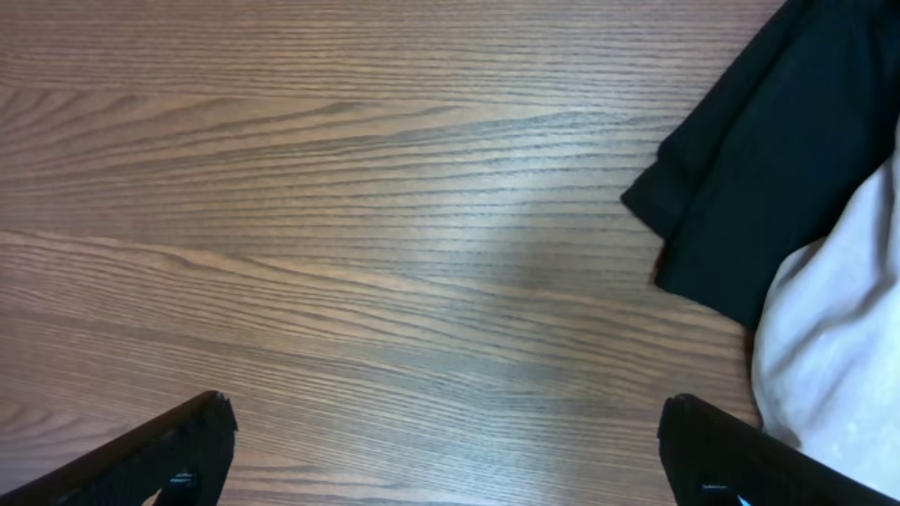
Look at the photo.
- Wrist camera up/down from the gripper axis toward the black garment near column 769, row 155: up
- the black garment near column 769, row 155 left/right of gripper: right
- forward distance from fingertips along the gripper's pointing direction to the black garment near column 769, row 155 (inches): 7.4
